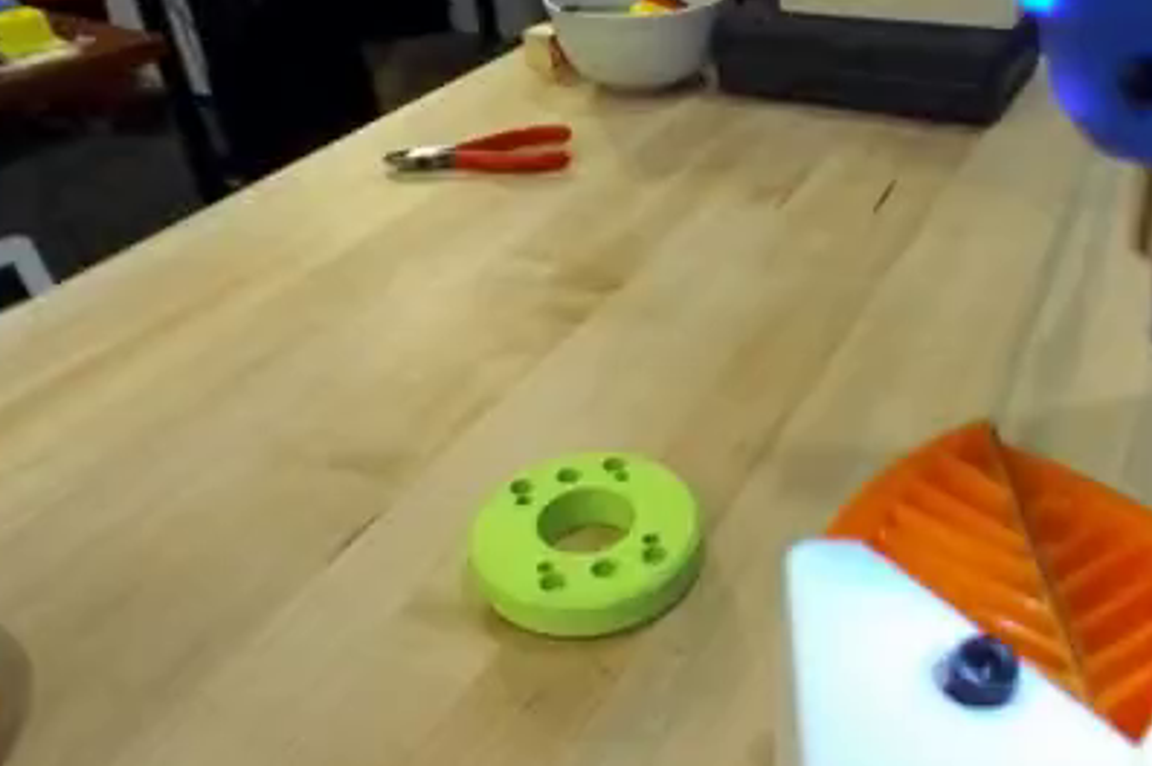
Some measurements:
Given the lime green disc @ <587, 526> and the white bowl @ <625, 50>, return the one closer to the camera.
The lime green disc.

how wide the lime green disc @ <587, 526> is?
8.6 cm.

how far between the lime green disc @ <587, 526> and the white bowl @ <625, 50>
52.5 cm.

